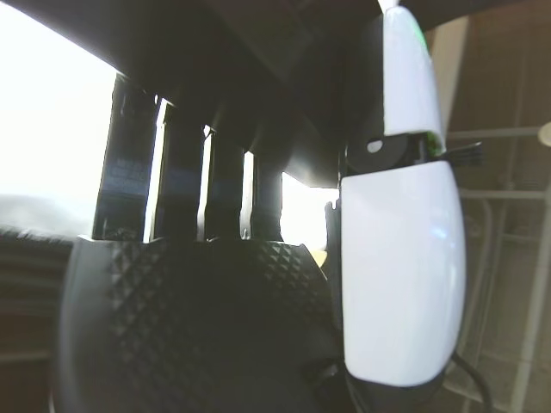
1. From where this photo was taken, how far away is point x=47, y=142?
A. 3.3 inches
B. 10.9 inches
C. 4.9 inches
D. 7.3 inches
B
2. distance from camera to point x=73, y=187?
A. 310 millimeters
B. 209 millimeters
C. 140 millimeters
A
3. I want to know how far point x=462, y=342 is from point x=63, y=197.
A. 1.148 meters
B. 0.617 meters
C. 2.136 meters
C
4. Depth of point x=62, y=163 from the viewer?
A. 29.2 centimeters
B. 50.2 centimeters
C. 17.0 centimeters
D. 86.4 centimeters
A
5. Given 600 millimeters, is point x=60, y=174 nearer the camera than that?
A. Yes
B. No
A
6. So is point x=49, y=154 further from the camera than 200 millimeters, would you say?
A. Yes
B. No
A
